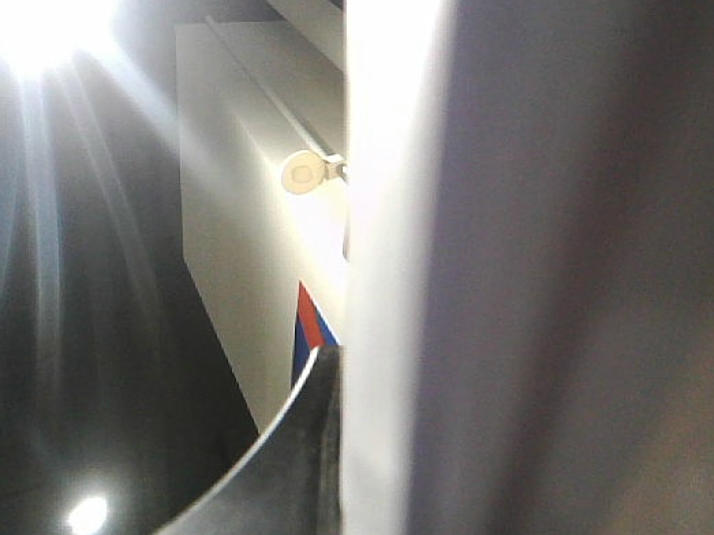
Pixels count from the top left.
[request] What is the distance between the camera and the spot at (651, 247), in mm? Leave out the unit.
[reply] 82
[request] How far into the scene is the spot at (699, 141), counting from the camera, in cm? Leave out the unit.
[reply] 11.3
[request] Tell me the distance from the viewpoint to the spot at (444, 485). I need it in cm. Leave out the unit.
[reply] 7.7
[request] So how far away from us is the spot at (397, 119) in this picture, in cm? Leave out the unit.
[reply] 7.2
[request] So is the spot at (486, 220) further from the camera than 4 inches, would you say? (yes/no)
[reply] No.
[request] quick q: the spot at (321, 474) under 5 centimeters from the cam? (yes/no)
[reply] No.
